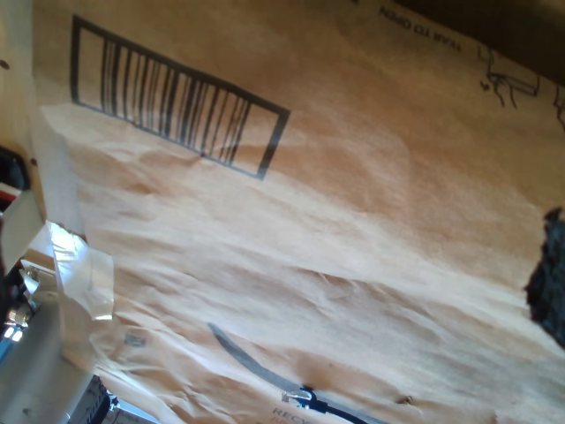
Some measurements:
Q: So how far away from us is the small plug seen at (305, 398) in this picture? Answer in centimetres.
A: 44.2 cm
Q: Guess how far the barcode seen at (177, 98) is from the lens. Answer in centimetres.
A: 17.2 cm
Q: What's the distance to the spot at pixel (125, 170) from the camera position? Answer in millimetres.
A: 233 mm
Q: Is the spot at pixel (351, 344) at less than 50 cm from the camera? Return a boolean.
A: true
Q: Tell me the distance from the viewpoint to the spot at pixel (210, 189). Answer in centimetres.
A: 22.3 cm
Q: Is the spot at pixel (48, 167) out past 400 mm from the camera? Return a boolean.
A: false
